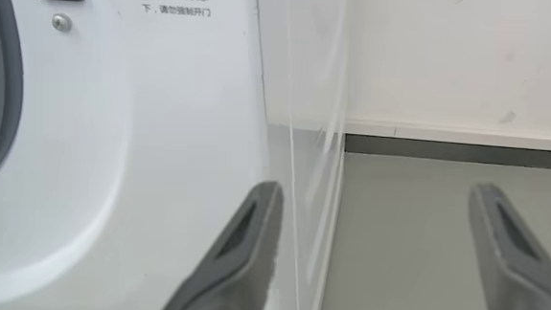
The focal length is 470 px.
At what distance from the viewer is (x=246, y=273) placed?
8.7cm

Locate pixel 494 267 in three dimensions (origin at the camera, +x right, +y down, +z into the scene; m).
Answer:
(0.042, 0.022, 0.084)

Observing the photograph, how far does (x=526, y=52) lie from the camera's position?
2.545 ft

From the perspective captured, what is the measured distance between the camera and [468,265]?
701 millimetres

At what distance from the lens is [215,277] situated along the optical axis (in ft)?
0.28

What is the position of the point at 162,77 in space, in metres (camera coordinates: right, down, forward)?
(-0.053, -0.037, 0.244)

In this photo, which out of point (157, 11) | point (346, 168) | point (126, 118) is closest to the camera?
point (157, 11)

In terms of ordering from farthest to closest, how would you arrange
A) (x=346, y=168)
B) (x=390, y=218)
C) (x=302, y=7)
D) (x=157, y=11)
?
(x=346, y=168), (x=390, y=218), (x=302, y=7), (x=157, y=11)

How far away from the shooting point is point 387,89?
895 mm

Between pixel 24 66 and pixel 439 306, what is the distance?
57.9 centimetres

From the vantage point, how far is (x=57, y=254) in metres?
0.36

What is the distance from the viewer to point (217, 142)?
0.848 feet

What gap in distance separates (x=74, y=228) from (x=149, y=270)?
0.06 m

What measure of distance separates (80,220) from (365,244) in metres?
0.51

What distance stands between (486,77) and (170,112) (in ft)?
2.39

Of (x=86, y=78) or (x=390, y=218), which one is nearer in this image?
(x=86, y=78)

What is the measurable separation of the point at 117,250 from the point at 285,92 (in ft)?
0.49

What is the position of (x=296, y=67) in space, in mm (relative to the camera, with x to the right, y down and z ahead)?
(14, -57, 313)

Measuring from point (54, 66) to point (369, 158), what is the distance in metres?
0.75

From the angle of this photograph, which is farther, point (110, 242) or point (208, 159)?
point (110, 242)

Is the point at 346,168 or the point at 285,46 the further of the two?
the point at 346,168

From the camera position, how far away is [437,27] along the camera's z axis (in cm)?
80.3

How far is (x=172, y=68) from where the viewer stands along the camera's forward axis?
0.24 metres
